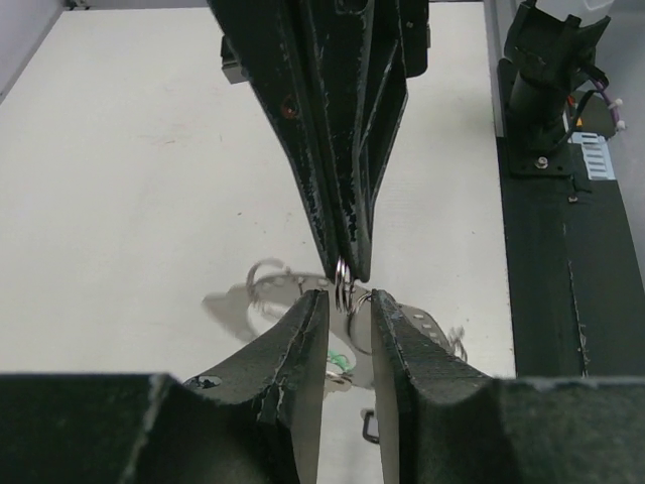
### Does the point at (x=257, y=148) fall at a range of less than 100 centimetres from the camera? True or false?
true

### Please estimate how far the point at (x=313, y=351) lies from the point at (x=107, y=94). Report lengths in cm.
68.2 centimetres

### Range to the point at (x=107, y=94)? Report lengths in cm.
The camera is 65.2 centimetres from the point at (x=107, y=94).

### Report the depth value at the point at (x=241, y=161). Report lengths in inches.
The point at (x=241, y=161) sits about 21.7 inches away.

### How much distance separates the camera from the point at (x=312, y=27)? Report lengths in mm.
The depth is 112 millimetres.

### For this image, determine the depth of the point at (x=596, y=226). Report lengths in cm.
It's roughly 44.1 centimetres from the lens.

